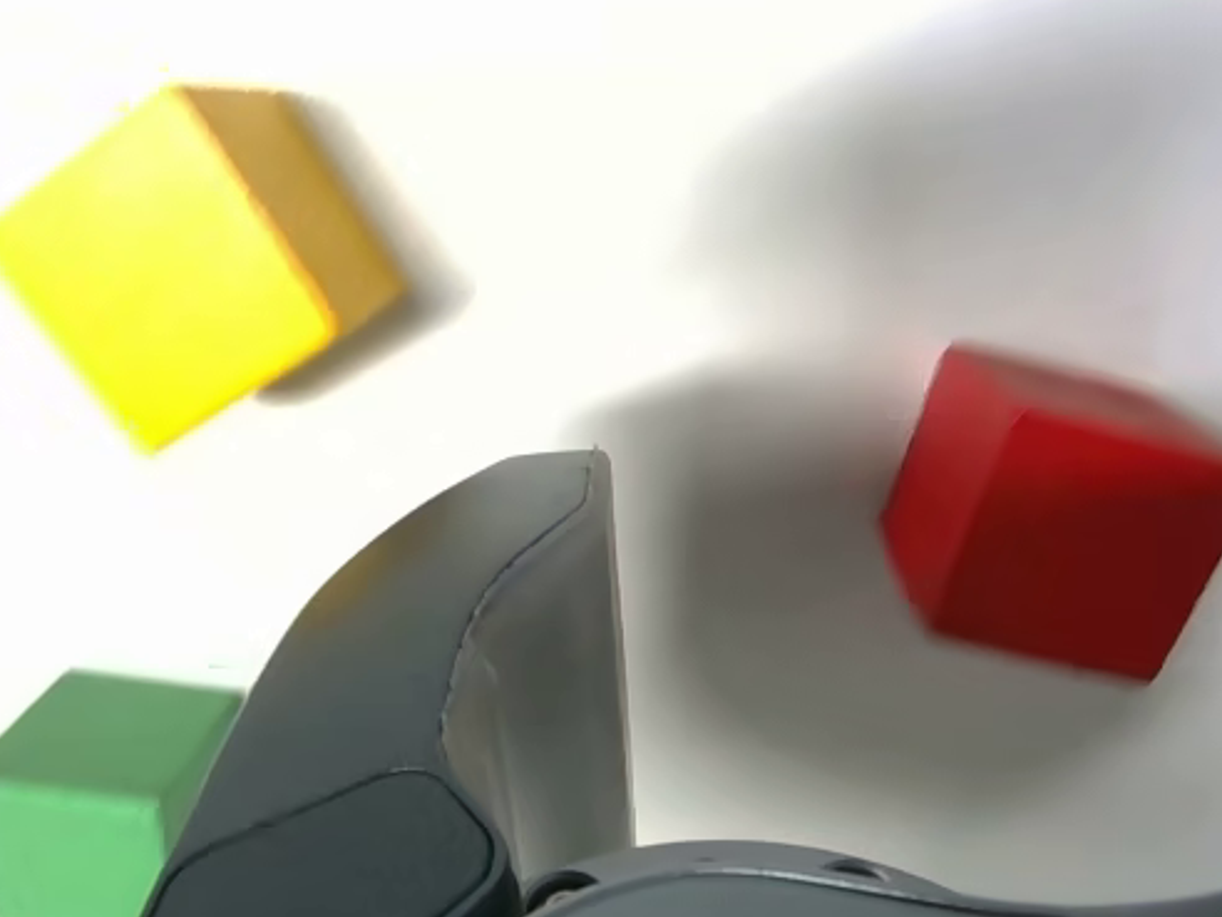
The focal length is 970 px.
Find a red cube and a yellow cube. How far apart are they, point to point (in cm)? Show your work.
Red cube: at (1066, 513), depth ≈ 14.6 cm
Yellow cube: at (192, 257), depth ≈ 13.8 cm
Offset across the image ≈ 13.4 cm
Depth offset = 14.6 - 13.8 = 0.8 cm
Distance = sqrt(offset across the image^2 + depth offset^2) = sqrt(13.4^2 + 0.8^2) = 13.4 cm
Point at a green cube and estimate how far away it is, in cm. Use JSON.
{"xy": [78, 796], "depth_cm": 18.4}
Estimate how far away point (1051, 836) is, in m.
0.222
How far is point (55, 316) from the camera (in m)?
0.143
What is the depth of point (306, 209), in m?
0.151
